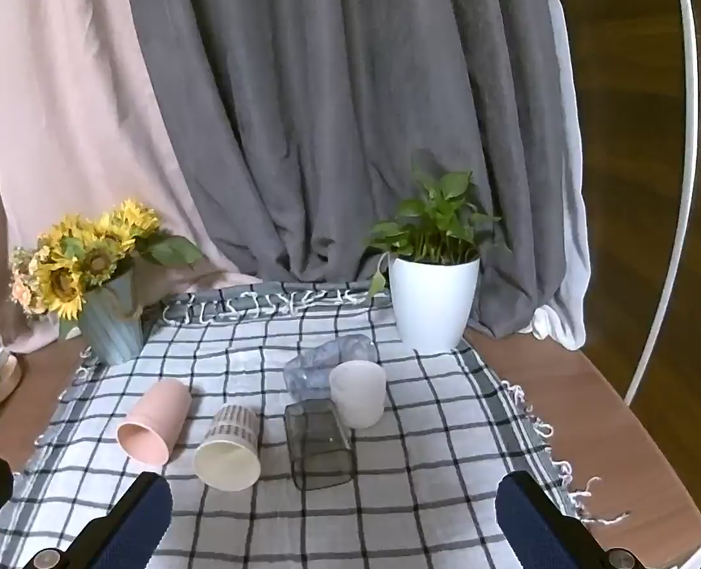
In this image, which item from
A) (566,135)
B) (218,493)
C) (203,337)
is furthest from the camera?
(203,337)

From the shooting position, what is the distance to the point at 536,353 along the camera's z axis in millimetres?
612

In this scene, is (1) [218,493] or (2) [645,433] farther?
(2) [645,433]

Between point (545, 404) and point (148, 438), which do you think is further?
point (545, 404)

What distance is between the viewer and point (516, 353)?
2.028ft

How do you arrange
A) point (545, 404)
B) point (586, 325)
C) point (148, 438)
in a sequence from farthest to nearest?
point (586, 325) > point (545, 404) > point (148, 438)

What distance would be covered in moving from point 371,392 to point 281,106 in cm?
49.3

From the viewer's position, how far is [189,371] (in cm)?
60.0

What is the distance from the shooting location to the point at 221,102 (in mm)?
580

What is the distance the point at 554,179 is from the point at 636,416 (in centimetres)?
37.5

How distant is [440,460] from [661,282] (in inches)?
15.06

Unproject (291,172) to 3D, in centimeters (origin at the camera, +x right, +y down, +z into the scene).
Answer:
(-10.0, -19.9, 67.5)

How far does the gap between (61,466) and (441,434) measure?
0.52 m

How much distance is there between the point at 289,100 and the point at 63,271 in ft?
1.49

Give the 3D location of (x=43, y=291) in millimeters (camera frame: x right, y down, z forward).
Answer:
(-453, -13, 464)

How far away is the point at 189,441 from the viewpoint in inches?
17.80

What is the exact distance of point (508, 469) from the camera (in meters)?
0.39

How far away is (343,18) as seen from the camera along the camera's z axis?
0.53 metres

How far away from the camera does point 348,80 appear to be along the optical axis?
0.57 metres

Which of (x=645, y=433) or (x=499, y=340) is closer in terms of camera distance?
(x=645, y=433)

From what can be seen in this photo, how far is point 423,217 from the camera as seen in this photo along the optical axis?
549 millimetres

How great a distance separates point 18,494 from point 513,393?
71.8 cm

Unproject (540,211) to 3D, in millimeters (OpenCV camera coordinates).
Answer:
(294, -125, 566)
